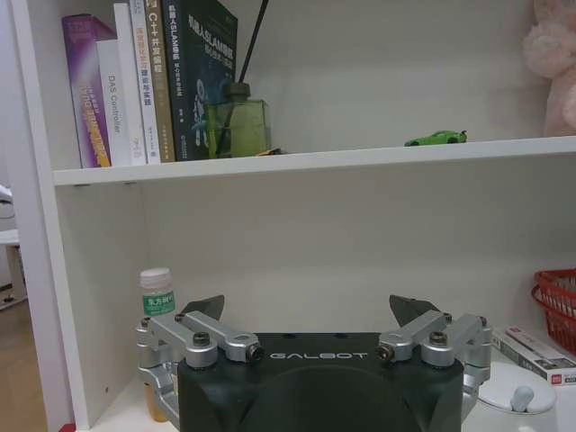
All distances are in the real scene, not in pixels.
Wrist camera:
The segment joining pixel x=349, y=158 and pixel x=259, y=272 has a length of thirteen inches.
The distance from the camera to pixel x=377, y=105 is twenty-five inches.
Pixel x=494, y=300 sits twenty-six inches from the camera.
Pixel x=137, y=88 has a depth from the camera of eighteen inches.
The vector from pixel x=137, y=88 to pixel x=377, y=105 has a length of sixteen inches.
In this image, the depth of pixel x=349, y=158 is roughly sixteen inches.
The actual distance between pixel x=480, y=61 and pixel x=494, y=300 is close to seventeen inches.
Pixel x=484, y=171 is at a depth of twenty-five inches.
